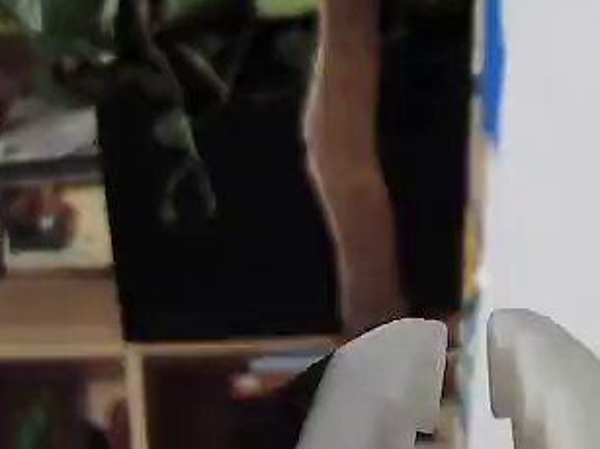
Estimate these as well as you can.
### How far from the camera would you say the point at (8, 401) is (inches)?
64.6

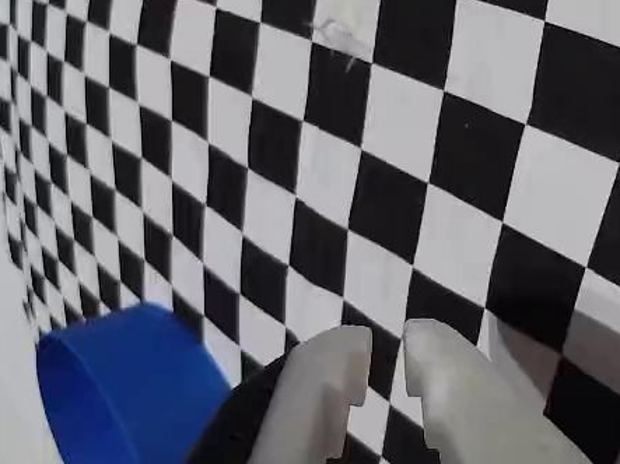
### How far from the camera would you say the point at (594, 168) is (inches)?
5.0

